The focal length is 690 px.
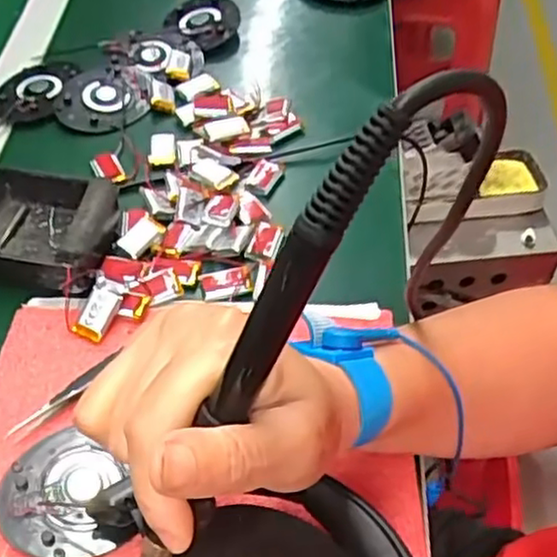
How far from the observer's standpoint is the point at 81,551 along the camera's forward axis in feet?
0.970

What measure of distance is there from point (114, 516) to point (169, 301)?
6.64 inches

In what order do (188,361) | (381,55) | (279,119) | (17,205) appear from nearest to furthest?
(188,361), (17,205), (279,119), (381,55)

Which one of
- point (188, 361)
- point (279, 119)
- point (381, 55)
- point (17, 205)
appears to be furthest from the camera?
point (381, 55)

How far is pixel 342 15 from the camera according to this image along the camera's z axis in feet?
2.321

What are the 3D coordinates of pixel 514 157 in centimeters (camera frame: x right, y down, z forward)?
(23.1, -11.2, 77.5)

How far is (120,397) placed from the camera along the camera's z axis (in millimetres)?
222

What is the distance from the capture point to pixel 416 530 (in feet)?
1.040

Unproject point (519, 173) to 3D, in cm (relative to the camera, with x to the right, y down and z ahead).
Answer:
(23.2, -9.4, 75.8)

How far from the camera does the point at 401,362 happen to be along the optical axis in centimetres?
30.4

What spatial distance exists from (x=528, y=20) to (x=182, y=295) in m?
1.193

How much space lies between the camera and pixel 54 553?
11.56 inches

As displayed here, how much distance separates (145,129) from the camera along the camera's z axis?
568mm

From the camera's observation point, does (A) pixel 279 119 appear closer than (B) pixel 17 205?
No

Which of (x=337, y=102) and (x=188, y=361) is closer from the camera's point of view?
(x=188, y=361)

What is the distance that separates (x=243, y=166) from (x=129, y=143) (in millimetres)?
94

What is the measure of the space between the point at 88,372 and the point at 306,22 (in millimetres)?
440

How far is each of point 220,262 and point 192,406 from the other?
25.0 cm

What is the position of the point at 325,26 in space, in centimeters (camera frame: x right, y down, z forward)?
(3.6, -21.8, 69.4)

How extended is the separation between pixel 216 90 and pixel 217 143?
0.276 feet

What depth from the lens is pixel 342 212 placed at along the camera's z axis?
17.6 cm

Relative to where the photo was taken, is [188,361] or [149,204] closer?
[188,361]

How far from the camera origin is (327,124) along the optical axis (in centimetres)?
57.8
